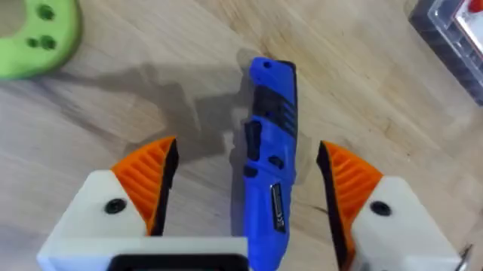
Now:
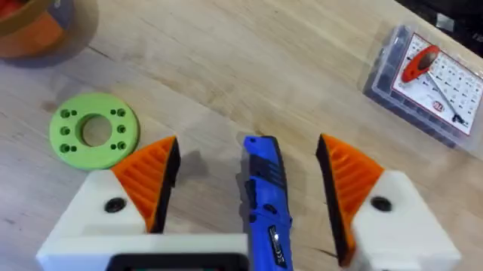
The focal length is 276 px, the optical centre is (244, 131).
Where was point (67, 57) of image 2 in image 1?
out of view
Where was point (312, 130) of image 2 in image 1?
[336, 61]
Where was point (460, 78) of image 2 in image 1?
out of view
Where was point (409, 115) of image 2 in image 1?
[457, 59]
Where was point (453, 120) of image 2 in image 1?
out of view
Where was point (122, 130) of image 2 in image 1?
[49, 16]
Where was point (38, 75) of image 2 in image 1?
out of view
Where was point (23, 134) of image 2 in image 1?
out of view
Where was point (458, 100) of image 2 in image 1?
out of view
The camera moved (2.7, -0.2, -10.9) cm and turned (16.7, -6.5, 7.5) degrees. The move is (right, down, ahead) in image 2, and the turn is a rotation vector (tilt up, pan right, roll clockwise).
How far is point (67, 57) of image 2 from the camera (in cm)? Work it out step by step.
In image 1: out of view, so can't triangulate
Depth by eye: about 34.0 cm
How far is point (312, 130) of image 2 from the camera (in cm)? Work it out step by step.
In image 1: (336, 61)
Lens distortion: small
With the camera's turn undone = (336, 61) rotated by (-16.7, 6.5, -7.5) degrees = (363, 128)
Disparity in x = 363 - 312 = 51 px
Pixels from centre = 363 - 244 = 119 px
Depth = (focal length * move right - pixels from centre * move ahead) / disparity = (276 * 2.7 - 119 * (-10.9)) / 51 = (745.2 - (-1297.1)) / 51 = 2042.3 / 51 = 40.0 cm
